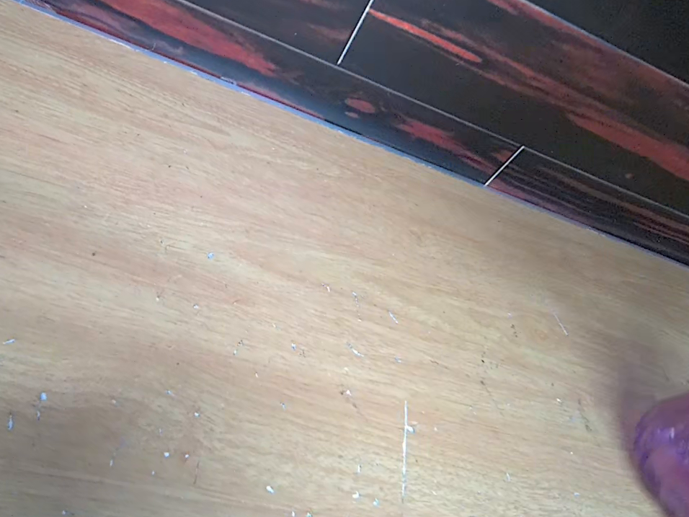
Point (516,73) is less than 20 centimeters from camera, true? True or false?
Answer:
false
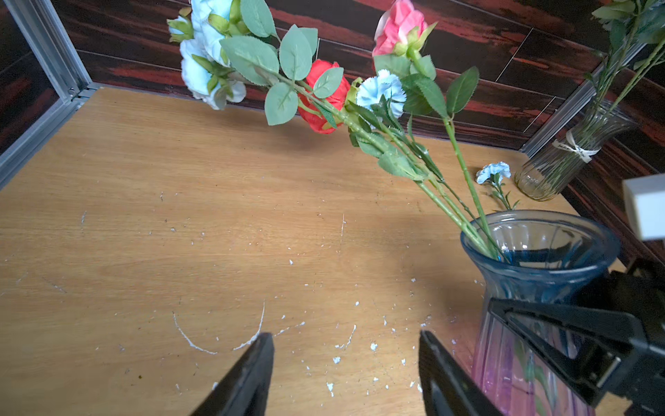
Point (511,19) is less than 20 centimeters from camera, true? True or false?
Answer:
false
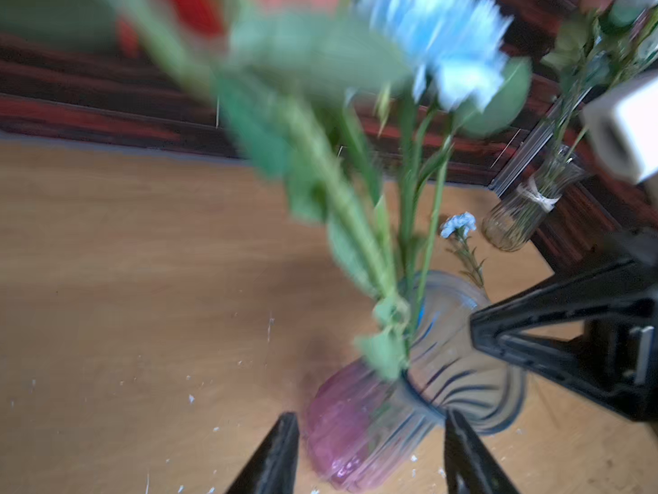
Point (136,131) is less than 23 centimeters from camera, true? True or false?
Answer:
false
